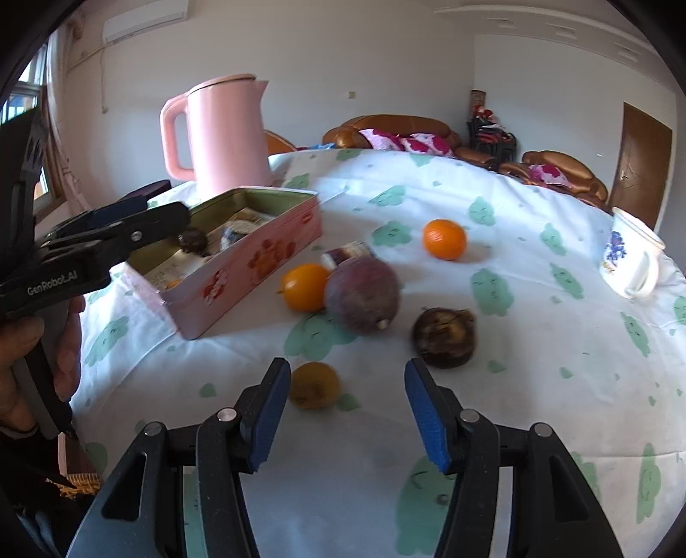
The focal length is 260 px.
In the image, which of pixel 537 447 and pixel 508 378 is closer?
pixel 537 447

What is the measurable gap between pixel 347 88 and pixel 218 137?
2.80m

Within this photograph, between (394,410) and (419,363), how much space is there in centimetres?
4.9

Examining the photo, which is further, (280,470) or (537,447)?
(280,470)

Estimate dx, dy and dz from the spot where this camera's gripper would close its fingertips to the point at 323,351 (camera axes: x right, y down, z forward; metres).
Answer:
(-0.016, 0.000, 0.042)

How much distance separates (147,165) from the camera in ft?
5.24

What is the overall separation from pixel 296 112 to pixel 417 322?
108.51 inches

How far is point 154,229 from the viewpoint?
106 mm

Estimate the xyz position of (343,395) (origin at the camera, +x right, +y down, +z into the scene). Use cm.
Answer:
(-0.2, 5.8, 14.6)

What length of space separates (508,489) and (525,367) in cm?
8.8

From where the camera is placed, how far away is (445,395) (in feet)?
0.28

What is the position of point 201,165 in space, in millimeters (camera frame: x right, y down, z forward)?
(-243, -217, 354)

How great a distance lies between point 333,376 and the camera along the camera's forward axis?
13.9 cm

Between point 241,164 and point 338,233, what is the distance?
0.728 feet

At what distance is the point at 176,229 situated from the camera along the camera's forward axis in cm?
12.2

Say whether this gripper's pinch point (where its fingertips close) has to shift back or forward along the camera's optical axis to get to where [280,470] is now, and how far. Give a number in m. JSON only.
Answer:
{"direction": "back", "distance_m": 0.020}

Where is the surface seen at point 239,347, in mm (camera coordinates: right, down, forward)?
(-75, 36, 173)

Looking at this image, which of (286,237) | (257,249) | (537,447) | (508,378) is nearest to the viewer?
(537,447)

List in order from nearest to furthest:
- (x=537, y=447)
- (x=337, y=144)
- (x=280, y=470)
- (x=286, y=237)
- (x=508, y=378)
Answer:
(x=537, y=447)
(x=280, y=470)
(x=508, y=378)
(x=286, y=237)
(x=337, y=144)

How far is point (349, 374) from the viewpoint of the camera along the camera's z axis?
0.16 m

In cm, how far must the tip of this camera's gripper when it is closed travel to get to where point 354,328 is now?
3.6

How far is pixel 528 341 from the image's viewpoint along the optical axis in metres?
0.17

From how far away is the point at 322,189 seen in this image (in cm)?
42.3

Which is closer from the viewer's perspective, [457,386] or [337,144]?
[457,386]

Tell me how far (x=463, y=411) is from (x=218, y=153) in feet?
1.46

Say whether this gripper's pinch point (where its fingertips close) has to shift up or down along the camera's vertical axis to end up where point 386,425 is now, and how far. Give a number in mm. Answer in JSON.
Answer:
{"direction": "down", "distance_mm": 34}

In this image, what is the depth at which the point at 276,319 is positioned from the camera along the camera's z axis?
0.19m
